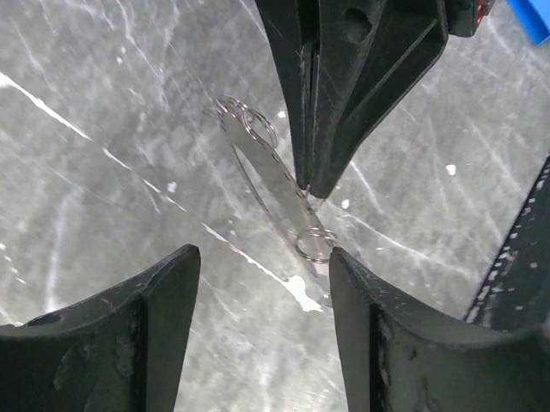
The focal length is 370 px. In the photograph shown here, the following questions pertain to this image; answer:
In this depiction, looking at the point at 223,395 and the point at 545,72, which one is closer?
the point at 223,395

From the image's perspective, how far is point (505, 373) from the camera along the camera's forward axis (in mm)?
40

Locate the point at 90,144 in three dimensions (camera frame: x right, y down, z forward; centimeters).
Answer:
(-14.7, -4.9, 29.5)

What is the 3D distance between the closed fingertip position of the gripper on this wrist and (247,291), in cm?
14.4

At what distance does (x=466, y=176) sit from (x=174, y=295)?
0.303 m

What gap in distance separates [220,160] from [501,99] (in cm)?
27.9

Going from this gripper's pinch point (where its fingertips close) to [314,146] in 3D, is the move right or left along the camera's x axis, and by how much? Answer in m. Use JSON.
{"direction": "right", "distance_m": 0.020}

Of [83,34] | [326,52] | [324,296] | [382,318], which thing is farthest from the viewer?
[83,34]

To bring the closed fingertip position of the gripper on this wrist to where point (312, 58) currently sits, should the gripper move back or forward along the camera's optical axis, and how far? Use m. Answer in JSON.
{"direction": "back", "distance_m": 0.030}

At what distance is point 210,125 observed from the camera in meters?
0.312

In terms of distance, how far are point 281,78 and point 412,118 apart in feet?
0.806

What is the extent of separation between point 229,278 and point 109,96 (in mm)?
180

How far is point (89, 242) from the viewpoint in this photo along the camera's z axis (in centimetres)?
27.8

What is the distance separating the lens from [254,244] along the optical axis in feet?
0.963

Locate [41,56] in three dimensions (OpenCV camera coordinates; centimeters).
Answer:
(-19.4, -12.4, 30.7)

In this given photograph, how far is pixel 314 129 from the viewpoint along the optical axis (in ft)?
0.437

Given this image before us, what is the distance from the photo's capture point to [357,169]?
320 mm

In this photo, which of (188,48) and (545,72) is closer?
(188,48)

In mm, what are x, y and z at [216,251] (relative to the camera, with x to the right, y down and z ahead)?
(-46, 36, 288)

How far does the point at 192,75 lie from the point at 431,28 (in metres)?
0.231

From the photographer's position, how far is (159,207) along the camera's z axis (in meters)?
0.291

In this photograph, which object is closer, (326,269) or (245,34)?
(326,269)

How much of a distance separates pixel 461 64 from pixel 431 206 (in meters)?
0.152

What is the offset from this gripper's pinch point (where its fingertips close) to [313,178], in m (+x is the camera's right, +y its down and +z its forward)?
(0.020, -0.029, 0.002)

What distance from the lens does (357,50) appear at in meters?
0.105

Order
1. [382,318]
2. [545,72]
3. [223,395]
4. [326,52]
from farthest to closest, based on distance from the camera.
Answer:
[545,72]
[223,395]
[326,52]
[382,318]

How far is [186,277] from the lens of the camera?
0.420 ft
